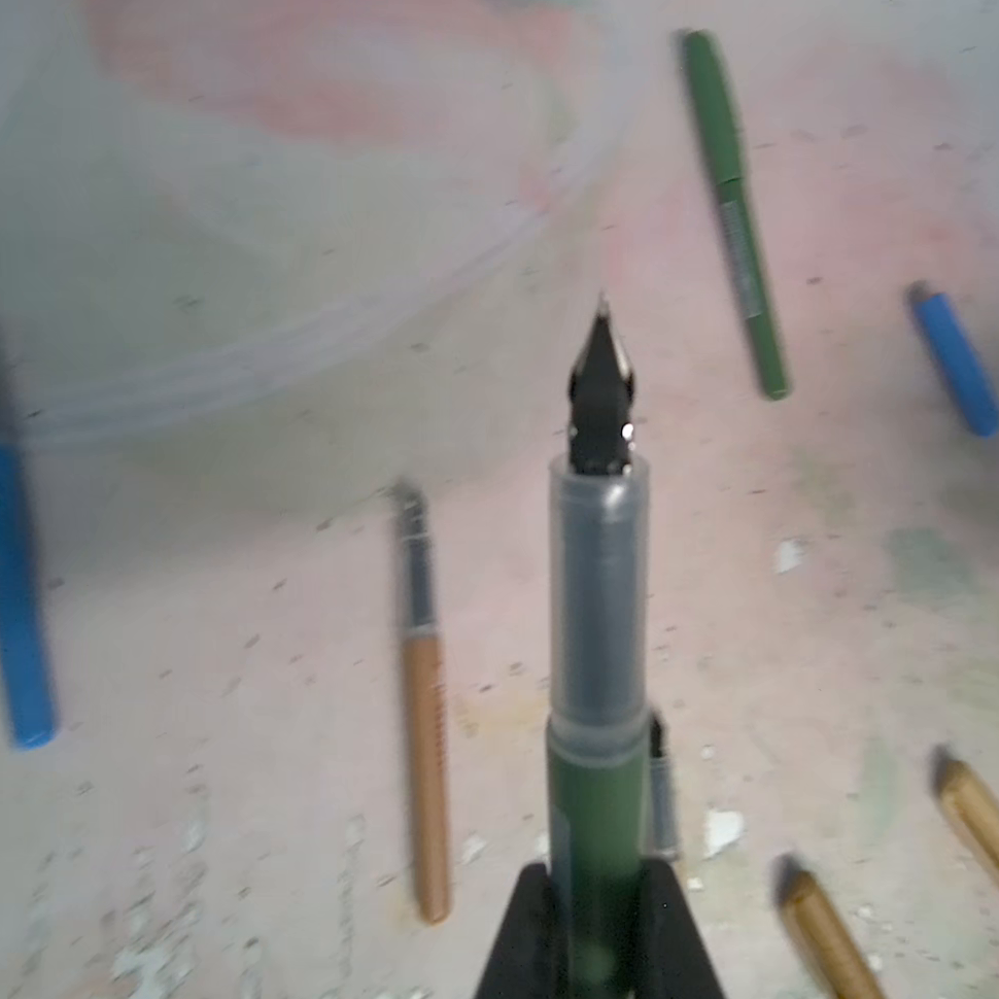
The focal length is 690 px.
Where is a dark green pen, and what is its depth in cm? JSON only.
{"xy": [716, 122], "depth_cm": 27.1}
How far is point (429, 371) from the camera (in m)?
0.238
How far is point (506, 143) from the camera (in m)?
0.256
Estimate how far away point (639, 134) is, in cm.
27.0
